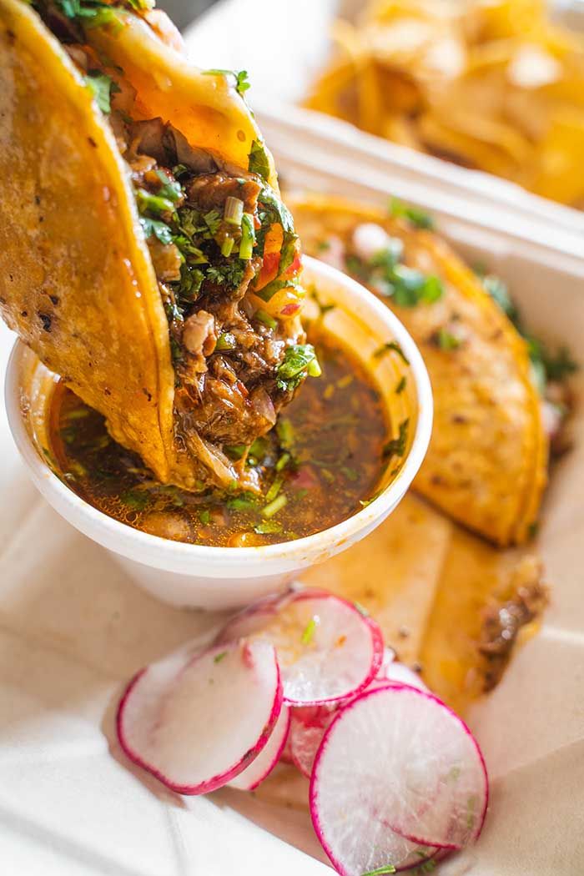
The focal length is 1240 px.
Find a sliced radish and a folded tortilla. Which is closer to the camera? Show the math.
Sliced radish: pixel (314, 644), depth ~ 26.5 cm
Folded tortilla: pixel (461, 377), depth ~ 31.8 cm
Compare the depths: 26.5 < 31.8
Answer: sliced radish
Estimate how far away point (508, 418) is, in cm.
31.4
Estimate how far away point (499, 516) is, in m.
0.31
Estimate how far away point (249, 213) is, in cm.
21.8
